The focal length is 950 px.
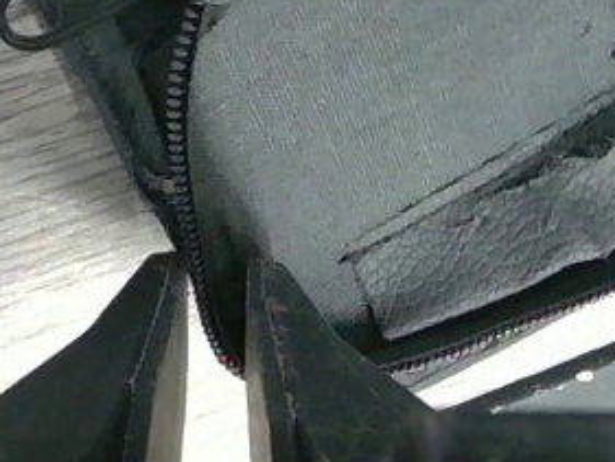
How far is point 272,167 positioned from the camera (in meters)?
0.154

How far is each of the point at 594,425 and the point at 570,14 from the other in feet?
0.450

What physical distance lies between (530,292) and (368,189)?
0.197 ft

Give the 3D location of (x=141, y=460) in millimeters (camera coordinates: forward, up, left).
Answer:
(83, -20, 15)

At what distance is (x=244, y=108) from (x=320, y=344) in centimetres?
5.2

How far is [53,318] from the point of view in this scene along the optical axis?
15.8 cm

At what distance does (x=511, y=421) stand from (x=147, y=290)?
0.090m

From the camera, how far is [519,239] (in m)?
0.195

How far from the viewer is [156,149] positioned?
0.139m

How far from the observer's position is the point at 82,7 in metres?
0.119

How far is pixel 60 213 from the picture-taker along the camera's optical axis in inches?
5.67

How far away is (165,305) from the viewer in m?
0.117

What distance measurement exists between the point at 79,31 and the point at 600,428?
0.332 ft

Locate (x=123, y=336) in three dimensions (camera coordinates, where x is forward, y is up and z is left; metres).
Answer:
(0.105, -0.012, 0.021)

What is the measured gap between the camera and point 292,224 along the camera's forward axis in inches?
6.48

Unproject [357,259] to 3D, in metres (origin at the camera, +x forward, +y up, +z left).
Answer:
(0.179, -0.005, -0.009)

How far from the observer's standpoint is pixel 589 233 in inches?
8.01

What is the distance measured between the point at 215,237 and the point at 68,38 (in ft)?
0.141
